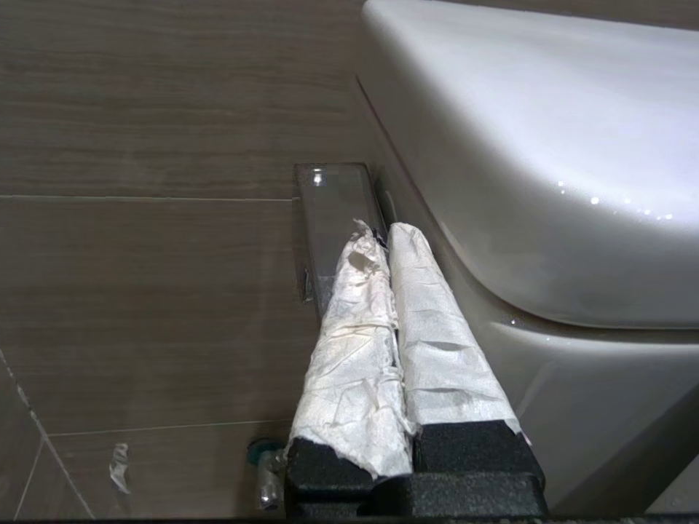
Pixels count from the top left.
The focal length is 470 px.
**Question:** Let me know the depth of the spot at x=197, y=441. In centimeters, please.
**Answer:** Roughly 57.2 centimeters

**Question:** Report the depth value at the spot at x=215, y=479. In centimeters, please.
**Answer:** Roughly 64.4 centimeters

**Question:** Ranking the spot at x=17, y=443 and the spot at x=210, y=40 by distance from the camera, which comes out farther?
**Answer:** The spot at x=17, y=443

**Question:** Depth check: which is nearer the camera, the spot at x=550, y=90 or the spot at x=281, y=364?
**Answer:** The spot at x=550, y=90

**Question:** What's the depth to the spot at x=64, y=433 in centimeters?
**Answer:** Roughly 51.9 centimeters

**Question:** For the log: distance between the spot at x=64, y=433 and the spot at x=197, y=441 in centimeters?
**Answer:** Roughly 15.0 centimeters

